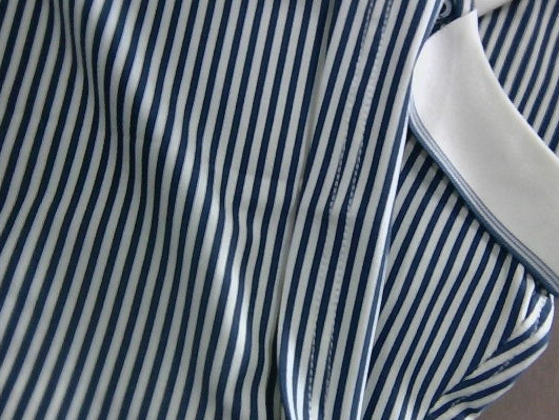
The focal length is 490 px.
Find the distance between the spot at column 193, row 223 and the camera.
roughly 17.4 centimeters
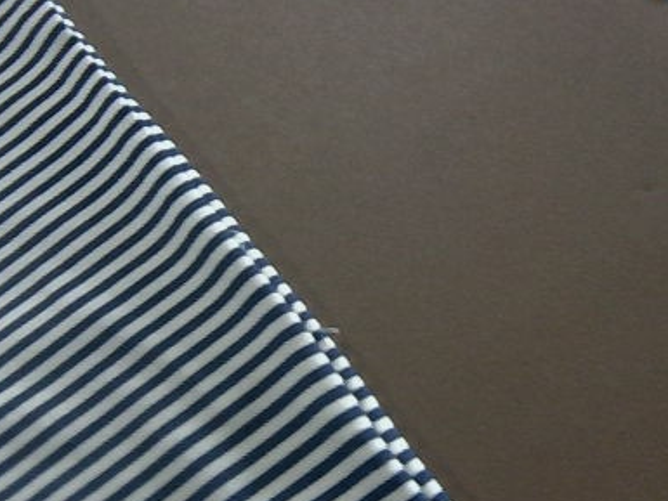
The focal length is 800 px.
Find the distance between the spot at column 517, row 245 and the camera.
roughly 20.5 centimeters
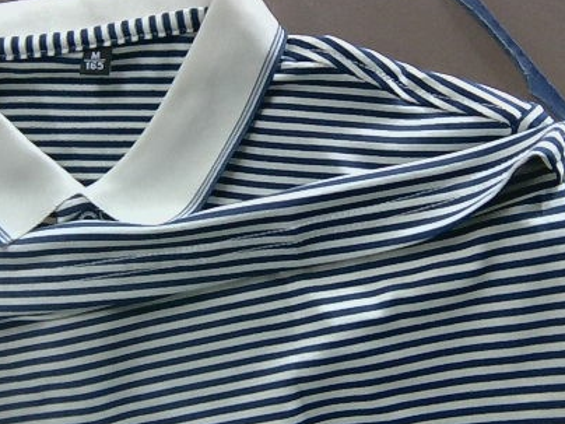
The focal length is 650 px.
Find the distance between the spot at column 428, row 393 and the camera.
roughly 27.0 centimeters
